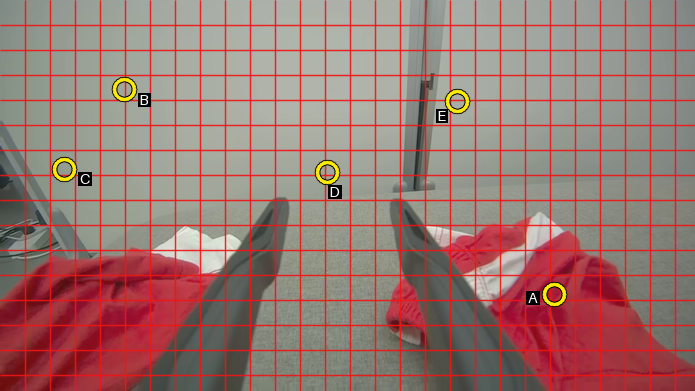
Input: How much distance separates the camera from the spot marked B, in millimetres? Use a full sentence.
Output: The camera sees the spot marked B at a depth of 566 millimetres.
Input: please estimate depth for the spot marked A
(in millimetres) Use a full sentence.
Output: The spot marked A sits 170 millimetres from the camera.
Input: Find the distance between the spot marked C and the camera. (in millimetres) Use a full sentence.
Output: Relative to the camera, the spot marked C sits at a depth of 648 millimetres.
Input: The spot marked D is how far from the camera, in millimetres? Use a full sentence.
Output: The camera is separated from the spot marked D by 678 millimetres.
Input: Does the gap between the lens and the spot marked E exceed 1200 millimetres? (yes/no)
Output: no
